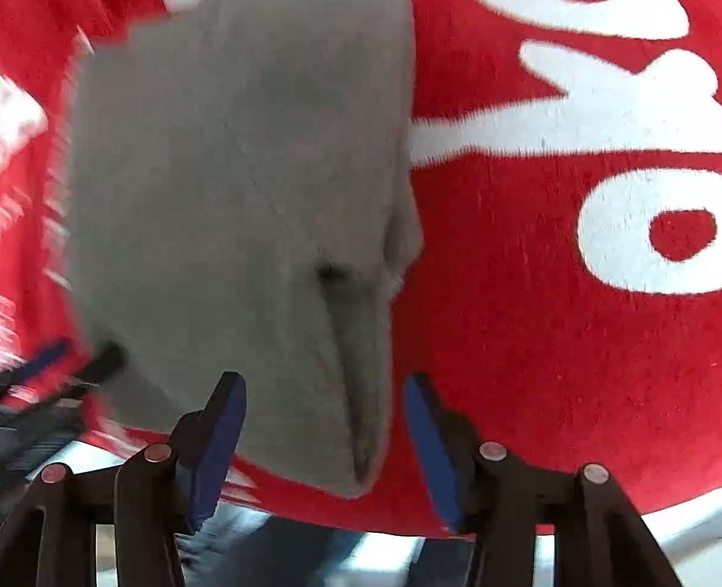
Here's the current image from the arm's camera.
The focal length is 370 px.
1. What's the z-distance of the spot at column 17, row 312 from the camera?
35.9 centimetres.
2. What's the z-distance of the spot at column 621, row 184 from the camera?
13.5 centimetres.
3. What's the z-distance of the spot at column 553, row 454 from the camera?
15.9 centimetres.
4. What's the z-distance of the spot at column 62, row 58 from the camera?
27.5 centimetres.
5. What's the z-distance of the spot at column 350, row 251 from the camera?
12.2 centimetres.
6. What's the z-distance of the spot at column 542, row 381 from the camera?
15.5 centimetres.
